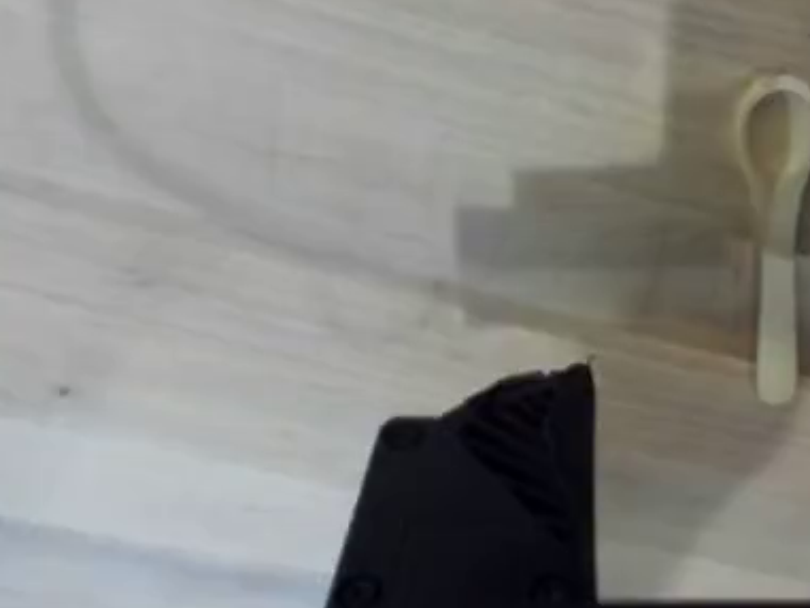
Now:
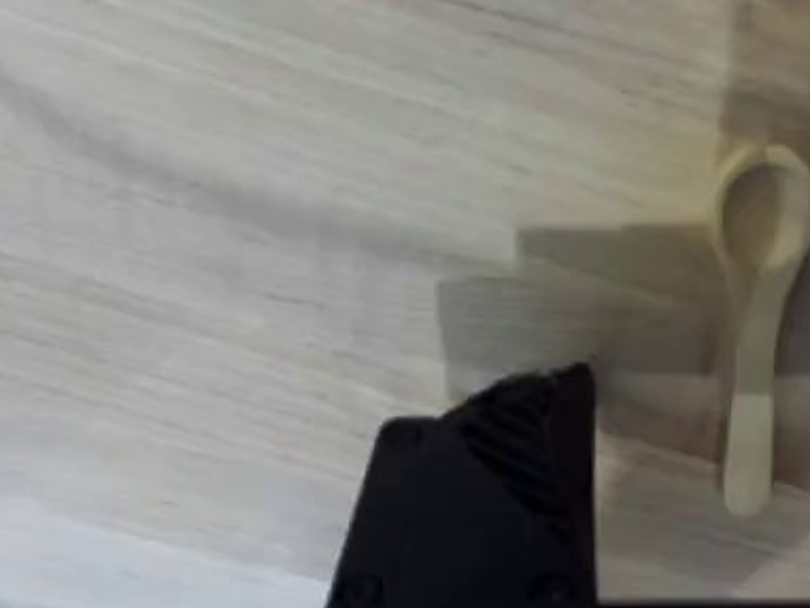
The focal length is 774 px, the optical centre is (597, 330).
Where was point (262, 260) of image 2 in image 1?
[377, 199]
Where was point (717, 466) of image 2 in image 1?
[750, 365]
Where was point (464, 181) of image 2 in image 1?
[540, 121]
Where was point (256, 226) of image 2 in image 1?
[373, 170]
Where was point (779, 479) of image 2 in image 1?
[802, 373]
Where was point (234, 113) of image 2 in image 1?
[361, 76]
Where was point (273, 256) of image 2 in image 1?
[386, 195]
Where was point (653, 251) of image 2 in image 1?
[691, 172]
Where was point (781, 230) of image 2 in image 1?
[791, 146]
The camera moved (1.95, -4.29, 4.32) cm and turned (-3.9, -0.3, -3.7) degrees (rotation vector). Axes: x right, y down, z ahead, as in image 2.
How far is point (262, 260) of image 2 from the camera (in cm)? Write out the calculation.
Same point in image 1: (377, 199)
Lens distortion: small
Corrected for the turn = (377, 199) rotated by (3.9, 0.3, 3.7) degrees = (389, 130)
Disparity in y = 130 - 260 = -130 px
Pixels from centre = 130 - 330 = -200 px
Depth = (focal length × move down - pixels from centre × move ahead) / disparity = (774 × (-4.29) - (-200) × 4.32) / (-130) = (-3320.46 - (-864)) / (-130) = -2456.46 / (-130) = 18.9 cm
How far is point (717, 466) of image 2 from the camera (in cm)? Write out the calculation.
Same point in image 1: (750, 365)
Lens distortion: small
Corrected for the turn = (750, 365) rotated by (3.9, 0.3, 3.7) degrees = (753, 322)
Disparity in y = 322 - 466 = -144 px
Pixels from centre = 322 - 330 = -8 px
Depth = (focal length × move down - pixels from centre × move ahead) / disparity = (774 × (-4.29) - (-8) × 4.32) / (-144) = (-3320.46 - (-34.56)) / (-144) = -3285.9 / (-144) = 22.8 cm
